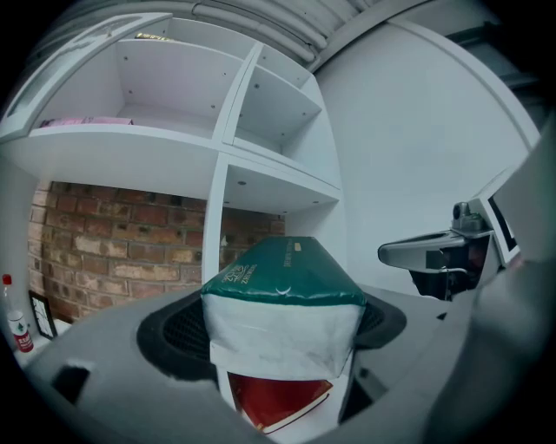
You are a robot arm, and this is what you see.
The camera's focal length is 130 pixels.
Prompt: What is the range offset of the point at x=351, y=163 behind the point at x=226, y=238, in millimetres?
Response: about 184 mm

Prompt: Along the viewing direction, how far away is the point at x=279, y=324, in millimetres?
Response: about 63 mm

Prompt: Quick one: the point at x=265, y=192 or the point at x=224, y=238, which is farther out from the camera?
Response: the point at x=224, y=238

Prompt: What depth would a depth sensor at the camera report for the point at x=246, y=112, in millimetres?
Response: about 373 mm

